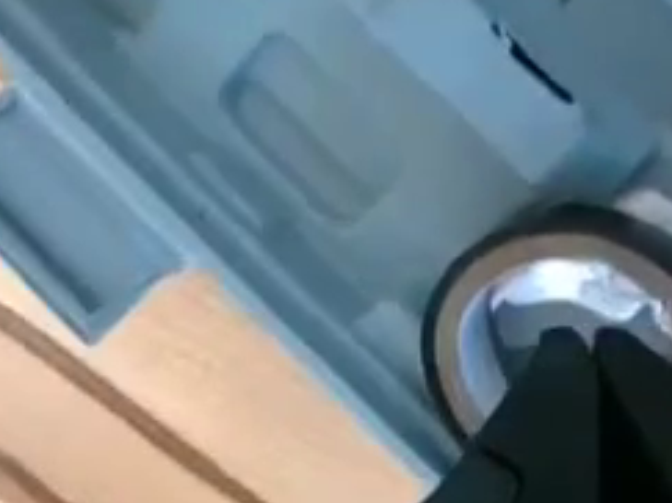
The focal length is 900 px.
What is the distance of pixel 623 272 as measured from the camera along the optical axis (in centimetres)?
11.5

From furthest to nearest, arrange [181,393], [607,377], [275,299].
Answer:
[181,393], [275,299], [607,377]

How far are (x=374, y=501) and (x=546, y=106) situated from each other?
8.6 centimetres

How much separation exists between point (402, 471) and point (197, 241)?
0.194 ft

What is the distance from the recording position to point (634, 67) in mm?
121

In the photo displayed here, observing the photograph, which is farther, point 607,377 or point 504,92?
point 504,92

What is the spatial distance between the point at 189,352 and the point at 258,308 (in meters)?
0.04

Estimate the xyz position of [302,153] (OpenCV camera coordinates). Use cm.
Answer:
(-0.5, -1.6, 15.0)

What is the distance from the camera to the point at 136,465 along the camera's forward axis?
0.645 feet

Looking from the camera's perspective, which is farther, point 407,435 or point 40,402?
point 40,402

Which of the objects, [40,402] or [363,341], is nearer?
[363,341]

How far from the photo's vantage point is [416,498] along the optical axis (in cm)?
16.9

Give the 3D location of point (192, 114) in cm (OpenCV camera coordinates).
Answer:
(-2.3, -2.3, 15.7)

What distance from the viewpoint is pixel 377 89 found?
0.14 metres

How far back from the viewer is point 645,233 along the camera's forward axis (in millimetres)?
119

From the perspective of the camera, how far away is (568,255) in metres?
0.12

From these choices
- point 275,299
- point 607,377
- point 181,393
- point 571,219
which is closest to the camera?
point 607,377

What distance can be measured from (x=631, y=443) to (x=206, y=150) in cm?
9.7

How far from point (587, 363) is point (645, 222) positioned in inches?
1.62

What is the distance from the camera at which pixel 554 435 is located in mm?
72

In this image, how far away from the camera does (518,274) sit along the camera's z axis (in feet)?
0.40

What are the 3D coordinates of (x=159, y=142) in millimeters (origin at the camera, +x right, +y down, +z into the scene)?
(-27, -18, 153)

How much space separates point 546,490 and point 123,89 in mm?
112
